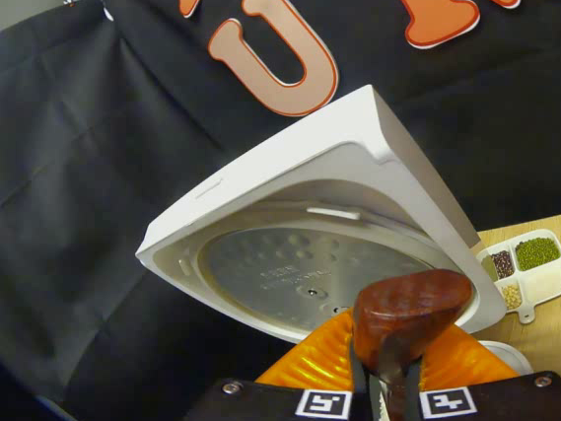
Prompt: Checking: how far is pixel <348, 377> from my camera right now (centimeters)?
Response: 9.0 cm

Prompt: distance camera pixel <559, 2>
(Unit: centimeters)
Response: 18.5 cm

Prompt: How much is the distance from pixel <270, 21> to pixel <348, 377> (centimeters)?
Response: 55.8 cm

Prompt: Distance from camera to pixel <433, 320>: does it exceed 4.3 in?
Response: no

